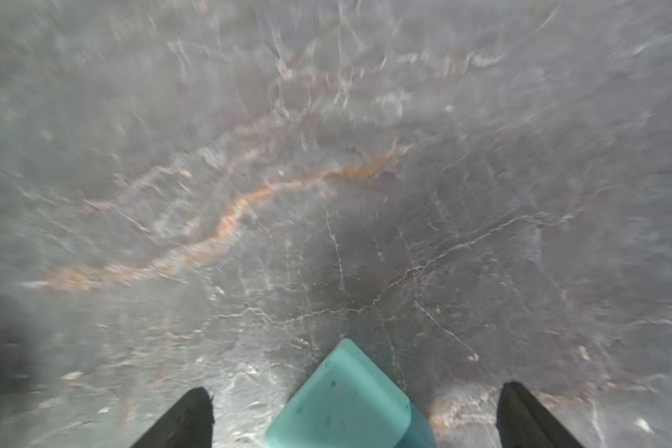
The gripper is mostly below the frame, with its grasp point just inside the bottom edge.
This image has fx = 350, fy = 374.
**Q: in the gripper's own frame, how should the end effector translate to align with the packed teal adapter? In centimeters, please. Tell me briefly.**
Shift it 0.1 cm to the left and 2.2 cm down.

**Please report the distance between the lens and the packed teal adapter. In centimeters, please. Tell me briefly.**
11.3 cm, roughly.

